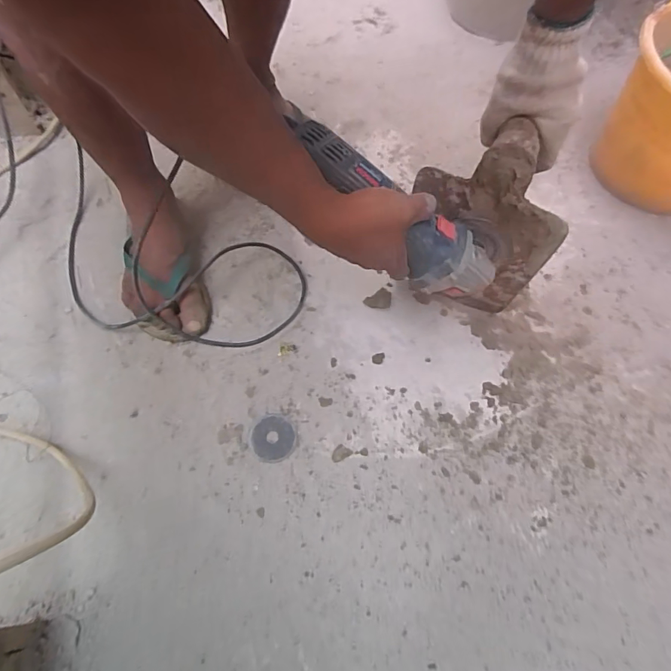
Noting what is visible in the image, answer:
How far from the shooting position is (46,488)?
538 mm

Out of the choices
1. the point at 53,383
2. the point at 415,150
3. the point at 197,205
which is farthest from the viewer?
the point at 415,150

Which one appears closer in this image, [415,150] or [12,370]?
[12,370]

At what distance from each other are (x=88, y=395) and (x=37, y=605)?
23.9cm

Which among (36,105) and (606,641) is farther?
(36,105)

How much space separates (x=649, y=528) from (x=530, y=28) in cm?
55.7

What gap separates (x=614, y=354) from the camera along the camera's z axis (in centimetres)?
63.1

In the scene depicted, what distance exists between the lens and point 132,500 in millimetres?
538

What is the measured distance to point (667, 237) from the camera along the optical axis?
0.750 m

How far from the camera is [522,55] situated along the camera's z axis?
1.417ft

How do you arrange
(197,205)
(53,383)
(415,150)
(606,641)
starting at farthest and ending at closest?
(415,150)
(197,205)
(53,383)
(606,641)

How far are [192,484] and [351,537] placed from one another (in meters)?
0.204

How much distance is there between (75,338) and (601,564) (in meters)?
0.725

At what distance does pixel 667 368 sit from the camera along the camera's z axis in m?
0.624

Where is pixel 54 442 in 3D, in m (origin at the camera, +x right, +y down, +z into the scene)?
(-0.345, 0.131, 0.548)

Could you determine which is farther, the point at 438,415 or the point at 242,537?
the point at 438,415

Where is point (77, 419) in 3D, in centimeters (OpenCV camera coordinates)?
(-33.1, 10.8, 57.3)

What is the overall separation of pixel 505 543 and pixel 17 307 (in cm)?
72.2

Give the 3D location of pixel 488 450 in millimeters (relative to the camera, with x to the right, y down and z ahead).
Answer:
(195, 147, 568)

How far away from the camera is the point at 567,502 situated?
0.542 meters

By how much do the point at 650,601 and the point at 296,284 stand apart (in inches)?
22.62

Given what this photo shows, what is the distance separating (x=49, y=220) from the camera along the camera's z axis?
2.341 ft

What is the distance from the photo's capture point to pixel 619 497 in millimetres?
543
